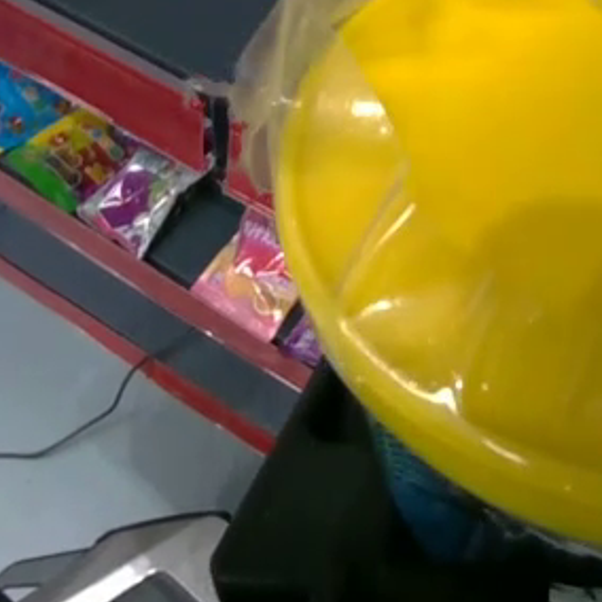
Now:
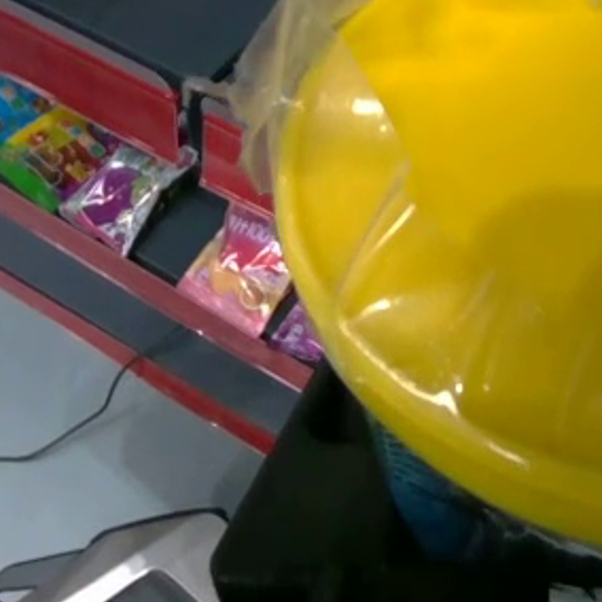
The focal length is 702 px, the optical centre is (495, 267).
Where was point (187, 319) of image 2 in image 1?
[197, 320]
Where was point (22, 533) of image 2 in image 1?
[27, 530]
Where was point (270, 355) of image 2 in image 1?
[279, 359]
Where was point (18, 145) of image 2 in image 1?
[39, 145]
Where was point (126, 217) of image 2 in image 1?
[142, 219]
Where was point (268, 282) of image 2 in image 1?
[281, 288]
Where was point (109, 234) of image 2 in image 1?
[125, 236]
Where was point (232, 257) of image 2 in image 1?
[246, 262]
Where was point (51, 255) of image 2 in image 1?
[66, 254]
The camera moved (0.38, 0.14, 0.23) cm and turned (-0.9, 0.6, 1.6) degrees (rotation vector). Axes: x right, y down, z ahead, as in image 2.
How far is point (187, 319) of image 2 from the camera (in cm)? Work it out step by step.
Match in image 1: (197, 320)
Lens distortion: small
With the camera's turn undone = (197, 320) rotated by (0.9, -0.6, -1.6) degrees = (190, 318)
Parallax in x = 190 - 187 = 3 px, too small to triangulate
Depth by eye ≈ 76.8 cm
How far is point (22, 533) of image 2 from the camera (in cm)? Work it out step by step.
Match in image 1: (27, 530)
Lens distortion: small
With the camera's turn undone = (27, 530) rotated by (0.9, -0.6, -1.6) degrees = (27, 532)
Parallax in x = 27 - 22 = 5 px, too small to triangulate
Depth by eye ≈ 110.3 cm
